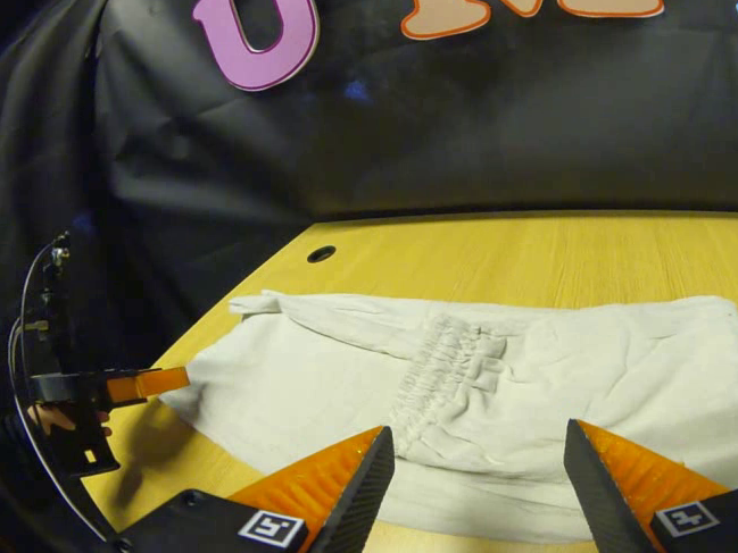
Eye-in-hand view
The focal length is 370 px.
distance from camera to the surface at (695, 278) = 11 in
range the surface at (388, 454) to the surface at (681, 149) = 22 in
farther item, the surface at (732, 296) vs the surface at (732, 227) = The surface at (732, 227)
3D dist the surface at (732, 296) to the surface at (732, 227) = 8 in
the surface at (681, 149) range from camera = 13 in
